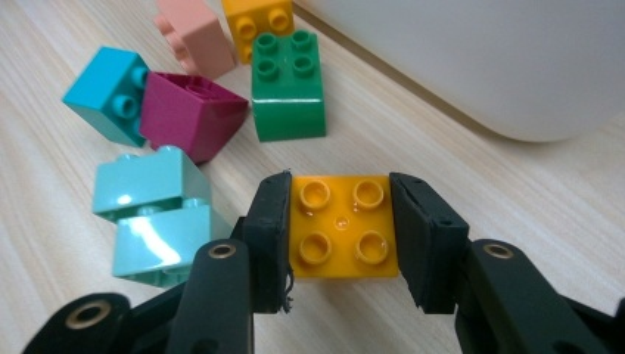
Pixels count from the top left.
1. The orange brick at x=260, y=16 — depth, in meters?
0.150 m or so.
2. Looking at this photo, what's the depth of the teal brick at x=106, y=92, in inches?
About 5.1 in.
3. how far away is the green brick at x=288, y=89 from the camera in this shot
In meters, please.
0.139 m, roughly.
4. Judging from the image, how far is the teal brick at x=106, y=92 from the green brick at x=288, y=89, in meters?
They're about 0.074 m apart.
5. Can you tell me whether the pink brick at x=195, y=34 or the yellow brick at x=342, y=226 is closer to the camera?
Pretty sure it's the yellow brick.
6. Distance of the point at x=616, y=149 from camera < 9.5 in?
Yes
